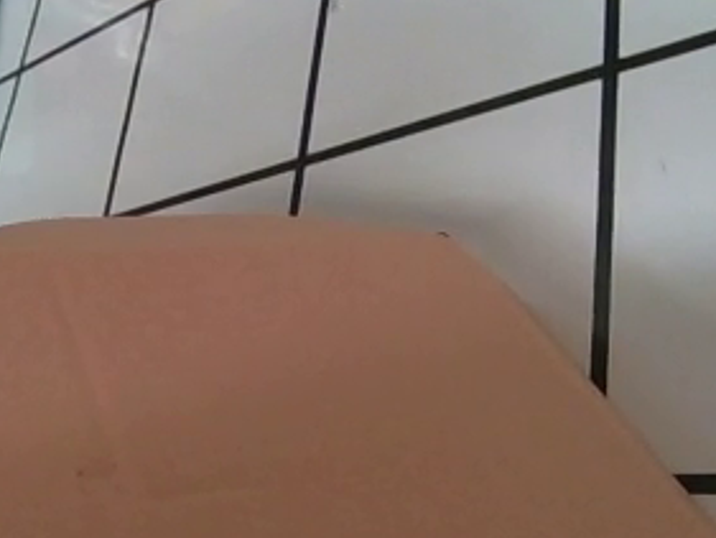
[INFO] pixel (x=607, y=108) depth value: 246 mm
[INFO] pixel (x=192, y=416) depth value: 170 mm
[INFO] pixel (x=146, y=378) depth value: 175 mm
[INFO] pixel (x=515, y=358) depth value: 212 mm
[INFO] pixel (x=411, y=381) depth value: 196 mm
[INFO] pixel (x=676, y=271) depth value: 219 mm
